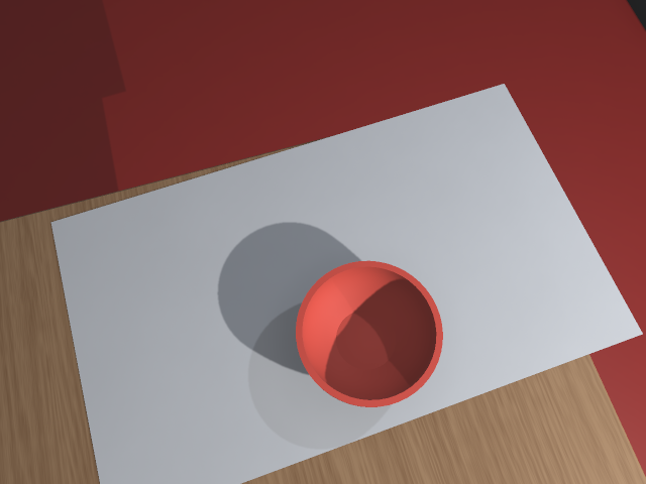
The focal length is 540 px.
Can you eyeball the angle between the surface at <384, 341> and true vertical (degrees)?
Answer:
90
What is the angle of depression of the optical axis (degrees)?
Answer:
70
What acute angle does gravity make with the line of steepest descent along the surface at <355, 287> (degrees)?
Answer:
43
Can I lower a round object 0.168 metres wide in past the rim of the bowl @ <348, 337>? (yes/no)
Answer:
no
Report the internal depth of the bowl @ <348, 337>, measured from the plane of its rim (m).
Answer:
0.037
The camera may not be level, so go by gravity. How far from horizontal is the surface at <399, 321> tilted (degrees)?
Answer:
34
